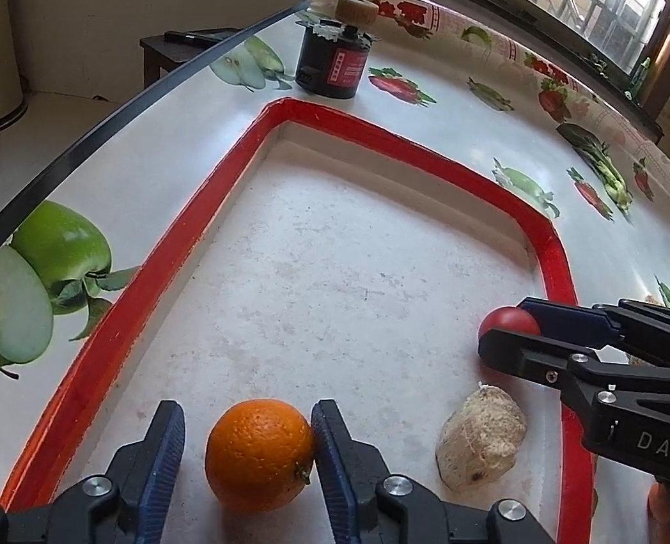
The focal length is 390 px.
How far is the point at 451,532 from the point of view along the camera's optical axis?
0.067 metres

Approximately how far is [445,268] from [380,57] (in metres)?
0.355

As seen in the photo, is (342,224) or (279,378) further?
(342,224)

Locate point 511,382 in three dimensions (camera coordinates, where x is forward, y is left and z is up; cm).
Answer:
(18.6, -9.5, -5.4)

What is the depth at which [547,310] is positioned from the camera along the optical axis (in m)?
0.183

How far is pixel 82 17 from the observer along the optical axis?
116.4 cm

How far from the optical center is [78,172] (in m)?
0.154

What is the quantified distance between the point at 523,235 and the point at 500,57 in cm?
38.1

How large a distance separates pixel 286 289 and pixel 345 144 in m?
0.122

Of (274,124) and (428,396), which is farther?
(274,124)

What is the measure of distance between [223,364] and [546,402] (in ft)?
0.558

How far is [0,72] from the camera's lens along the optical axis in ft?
3.534

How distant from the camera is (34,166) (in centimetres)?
115.2

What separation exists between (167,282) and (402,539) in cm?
12.2

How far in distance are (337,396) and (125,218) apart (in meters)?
0.125

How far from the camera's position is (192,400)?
130 mm

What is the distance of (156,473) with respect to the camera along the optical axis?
0.075 m

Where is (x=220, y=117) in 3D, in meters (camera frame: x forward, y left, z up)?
(0.239, 0.071, 0.103)

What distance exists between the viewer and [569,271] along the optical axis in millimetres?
220

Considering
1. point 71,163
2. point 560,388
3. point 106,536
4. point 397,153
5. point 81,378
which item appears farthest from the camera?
point 397,153

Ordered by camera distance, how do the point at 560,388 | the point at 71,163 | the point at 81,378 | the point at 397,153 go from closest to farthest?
the point at 81,378, the point at 560,388, the point at 71,163, the point at 397,153

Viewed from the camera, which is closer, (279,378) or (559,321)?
(279,378)

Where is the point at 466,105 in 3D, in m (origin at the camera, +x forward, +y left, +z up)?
(0.428, -0.166, 0.199)
